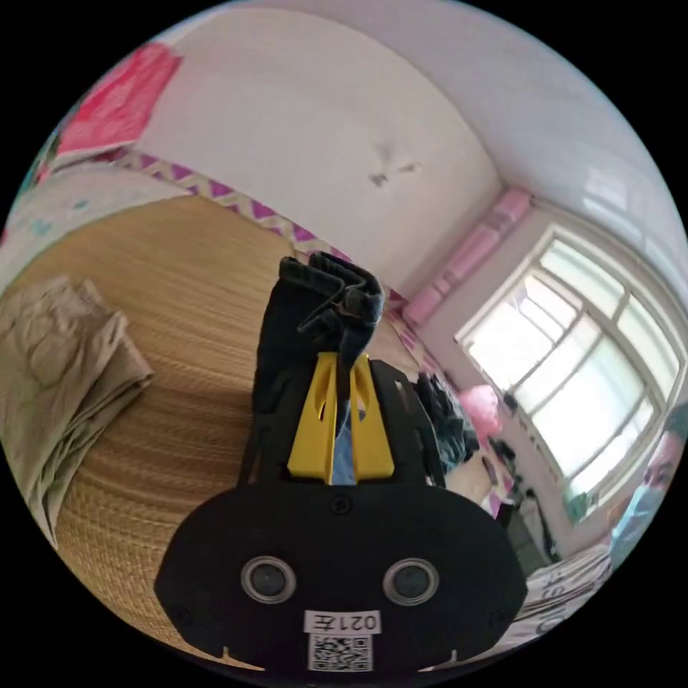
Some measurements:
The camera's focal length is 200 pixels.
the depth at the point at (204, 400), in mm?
The camera is 311 mm from the point at (204, 400).
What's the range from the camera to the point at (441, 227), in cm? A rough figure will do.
Estimated at 208 cm.
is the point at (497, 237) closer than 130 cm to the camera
no
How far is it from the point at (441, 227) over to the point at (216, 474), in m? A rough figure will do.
My estimate is 2.87 m.
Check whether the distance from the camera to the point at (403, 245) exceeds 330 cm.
no
